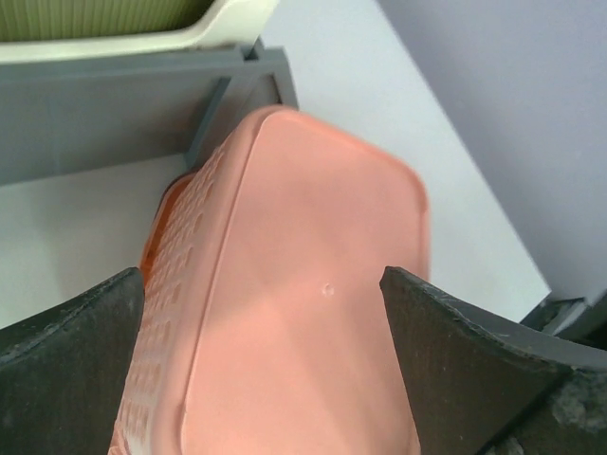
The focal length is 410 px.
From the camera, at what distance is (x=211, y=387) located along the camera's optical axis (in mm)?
192

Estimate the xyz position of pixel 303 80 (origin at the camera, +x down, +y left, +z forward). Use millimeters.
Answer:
(-190, 1, 526)

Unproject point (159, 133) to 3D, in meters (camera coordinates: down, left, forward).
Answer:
(-0.081, 0.124, 0.341)

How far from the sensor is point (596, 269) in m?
0.622

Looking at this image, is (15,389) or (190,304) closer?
(15,389)

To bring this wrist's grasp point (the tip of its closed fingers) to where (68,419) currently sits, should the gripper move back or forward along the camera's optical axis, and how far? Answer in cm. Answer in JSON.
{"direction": "back", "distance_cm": 6.0}

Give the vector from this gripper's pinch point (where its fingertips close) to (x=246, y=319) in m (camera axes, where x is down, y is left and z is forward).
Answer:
(0.030, 0.015, 0.062)

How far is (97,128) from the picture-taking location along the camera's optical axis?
0.960ft

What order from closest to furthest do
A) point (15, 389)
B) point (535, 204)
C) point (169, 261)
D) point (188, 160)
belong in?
point (15, 389) → point (169, 261) → point (188, 160) → point (535, 204)

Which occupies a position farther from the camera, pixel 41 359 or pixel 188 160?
pixel 188 160

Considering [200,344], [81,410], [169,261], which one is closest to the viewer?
[81,410]

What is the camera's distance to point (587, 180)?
0.586 m

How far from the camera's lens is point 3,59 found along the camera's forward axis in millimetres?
196

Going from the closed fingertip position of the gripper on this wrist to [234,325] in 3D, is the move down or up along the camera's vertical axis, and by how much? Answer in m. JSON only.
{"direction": "down", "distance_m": 0.032}

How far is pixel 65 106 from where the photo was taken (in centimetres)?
24.8

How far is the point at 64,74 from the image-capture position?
21.8cm

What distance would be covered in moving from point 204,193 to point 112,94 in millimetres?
90

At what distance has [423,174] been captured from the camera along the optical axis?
57.2 centimetres

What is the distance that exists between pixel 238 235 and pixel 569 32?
0.543 m

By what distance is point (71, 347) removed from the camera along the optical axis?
90 millimetres

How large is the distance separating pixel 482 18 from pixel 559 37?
4.15 inches

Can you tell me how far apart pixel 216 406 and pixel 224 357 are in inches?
0.88

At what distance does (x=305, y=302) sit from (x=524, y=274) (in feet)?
1.595

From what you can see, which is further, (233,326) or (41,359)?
(233,326)

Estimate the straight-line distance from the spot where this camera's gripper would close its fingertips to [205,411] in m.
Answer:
0.085

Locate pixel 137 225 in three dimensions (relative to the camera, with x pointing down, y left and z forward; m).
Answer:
(-0.002, 0.154, 0.365)

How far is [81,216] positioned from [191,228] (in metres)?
0.160
